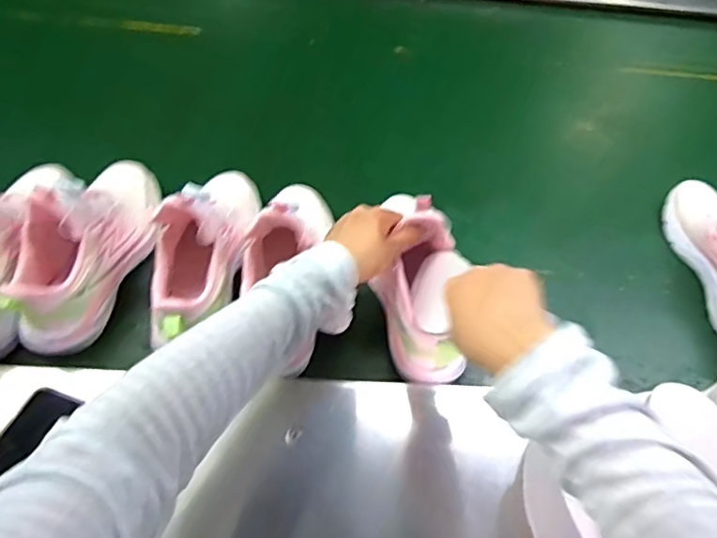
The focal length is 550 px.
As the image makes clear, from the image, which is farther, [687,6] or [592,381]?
[687,6]

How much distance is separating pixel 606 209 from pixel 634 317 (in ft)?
0.60

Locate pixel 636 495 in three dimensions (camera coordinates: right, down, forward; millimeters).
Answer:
(148, 119, 293)

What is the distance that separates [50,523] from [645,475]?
1.066 ft

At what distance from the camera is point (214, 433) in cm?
45.9

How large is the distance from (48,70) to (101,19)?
135 mm

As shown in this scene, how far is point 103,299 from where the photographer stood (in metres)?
0.63

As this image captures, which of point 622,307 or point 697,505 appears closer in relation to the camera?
point 697,505

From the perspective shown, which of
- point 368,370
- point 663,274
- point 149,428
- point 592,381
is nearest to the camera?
point 592,381

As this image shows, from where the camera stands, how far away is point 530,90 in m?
0.90

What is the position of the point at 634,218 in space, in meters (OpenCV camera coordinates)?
(0.398, -0.074, 0.766)

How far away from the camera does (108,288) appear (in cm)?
63.8

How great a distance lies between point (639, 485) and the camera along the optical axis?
0.969 feet

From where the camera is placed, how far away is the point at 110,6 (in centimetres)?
102.7

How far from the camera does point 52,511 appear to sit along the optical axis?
33.1cm

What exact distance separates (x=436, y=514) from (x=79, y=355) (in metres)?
0.44

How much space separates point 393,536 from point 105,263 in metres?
0.45

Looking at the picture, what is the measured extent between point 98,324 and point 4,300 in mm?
106

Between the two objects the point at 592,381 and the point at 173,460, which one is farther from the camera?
the point at 173,460

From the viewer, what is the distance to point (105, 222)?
0.63m

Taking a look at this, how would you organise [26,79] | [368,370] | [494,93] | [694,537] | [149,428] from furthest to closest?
[26,79] → [494,93] → [368,370] → [149,428] → [694,537]

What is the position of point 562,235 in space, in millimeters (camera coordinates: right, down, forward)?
(290, -49, 762)

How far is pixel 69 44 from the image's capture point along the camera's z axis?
1032 millimetres
